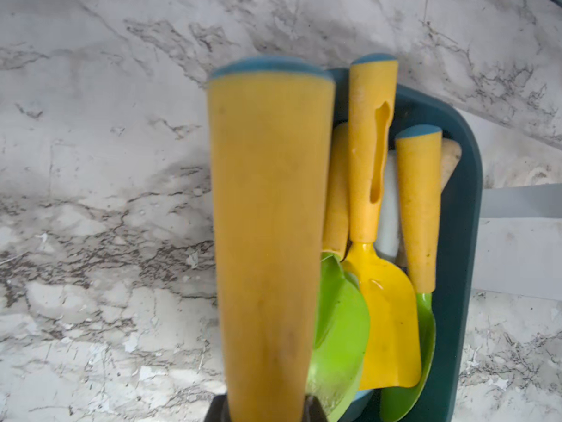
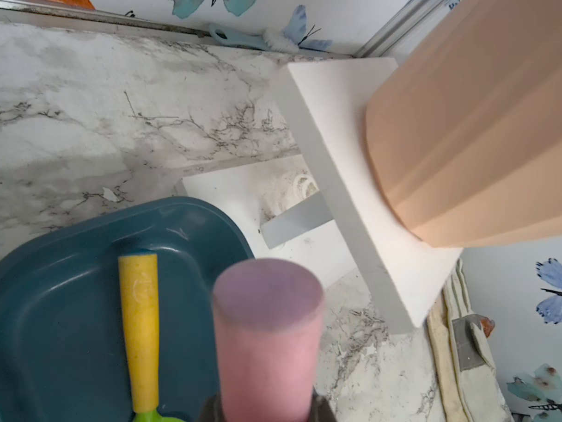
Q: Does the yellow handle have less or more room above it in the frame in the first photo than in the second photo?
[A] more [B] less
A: B
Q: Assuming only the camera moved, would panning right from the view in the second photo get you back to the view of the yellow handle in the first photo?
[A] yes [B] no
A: B
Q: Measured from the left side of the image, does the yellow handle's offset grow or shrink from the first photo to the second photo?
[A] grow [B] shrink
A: B
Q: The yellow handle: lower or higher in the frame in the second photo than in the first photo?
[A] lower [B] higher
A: A
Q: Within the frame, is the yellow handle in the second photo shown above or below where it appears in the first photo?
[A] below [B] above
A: A
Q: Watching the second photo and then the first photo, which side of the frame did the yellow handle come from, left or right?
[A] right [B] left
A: B
